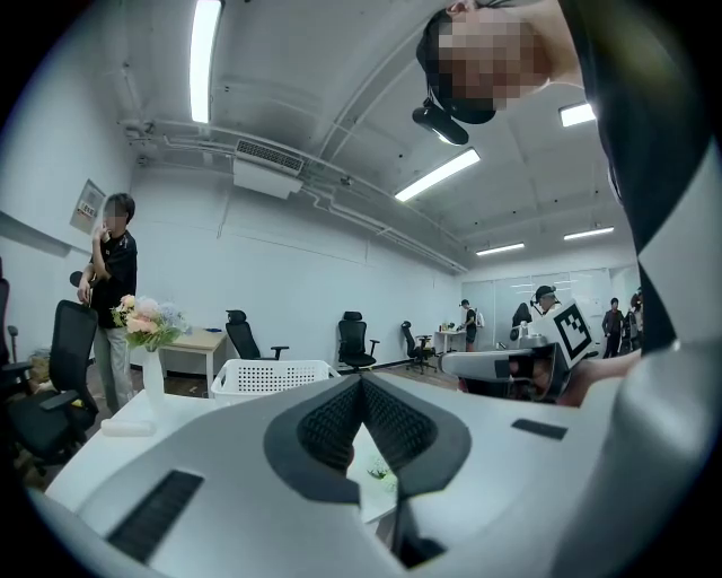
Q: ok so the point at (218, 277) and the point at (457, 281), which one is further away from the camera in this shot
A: The point at (457, 281) sits farther back.
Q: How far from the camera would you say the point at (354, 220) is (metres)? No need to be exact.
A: Estimated at 2.9 meters.
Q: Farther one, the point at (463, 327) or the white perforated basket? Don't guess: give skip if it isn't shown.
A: The point at (463, 327) is farther.
